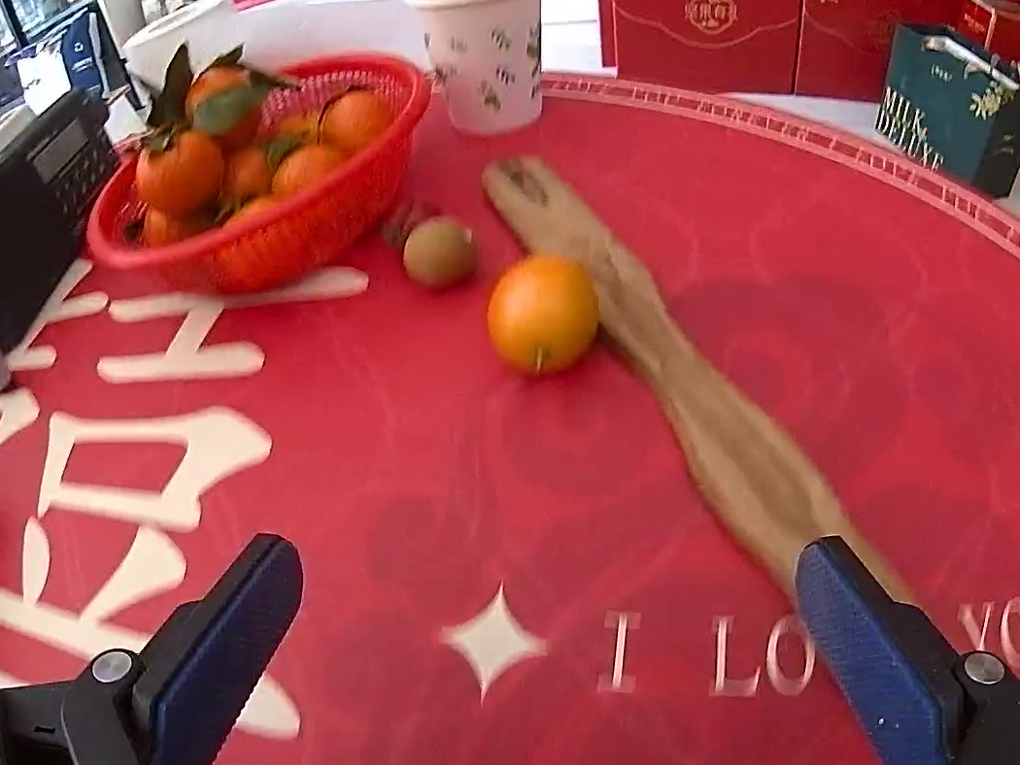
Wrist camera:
1. Could you tell me the width of the orange located at [543, 310] (centimeters)?
3.3 cm.
2. Need the farther of the paper cup and the long wooden stick from the camera.
The paper cup.
